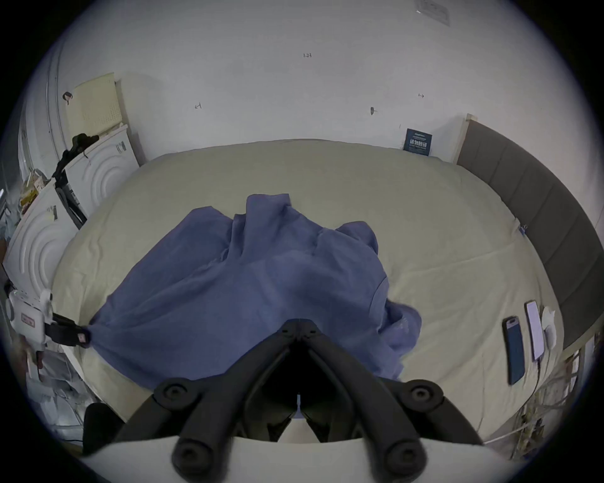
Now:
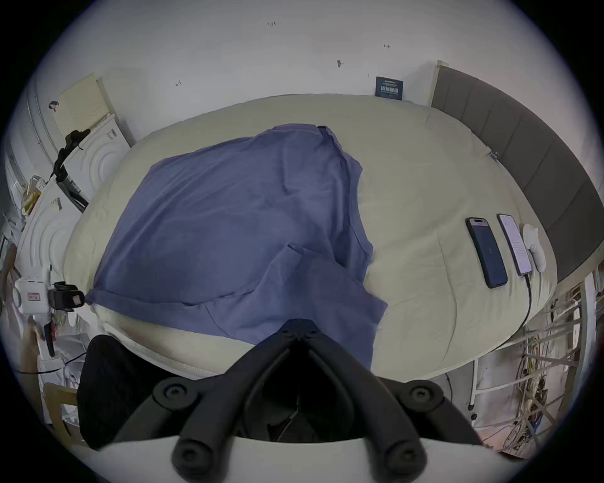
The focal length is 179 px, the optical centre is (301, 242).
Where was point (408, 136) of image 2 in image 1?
[454, 216]
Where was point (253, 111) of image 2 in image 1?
[280, 157]
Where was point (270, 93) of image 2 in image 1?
[296, 135]
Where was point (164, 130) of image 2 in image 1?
[178, 155]
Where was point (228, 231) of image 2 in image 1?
hidden
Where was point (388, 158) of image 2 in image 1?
[443, 255]
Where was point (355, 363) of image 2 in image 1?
on the gripper
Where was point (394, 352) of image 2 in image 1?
out of view
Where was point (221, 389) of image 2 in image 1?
on the gripper
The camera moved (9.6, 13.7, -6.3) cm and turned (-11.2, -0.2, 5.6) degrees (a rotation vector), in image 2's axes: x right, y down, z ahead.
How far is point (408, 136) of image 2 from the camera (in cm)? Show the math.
Match in image 1: (454, 216)
Lens distortion: too large to triangulate
Depth ≈ 42.1 cm
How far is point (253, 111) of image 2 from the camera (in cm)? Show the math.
Match in image 1: (280, 157)
Lens distortion: too large to triangulate
Depth ≈ 64.2 cm
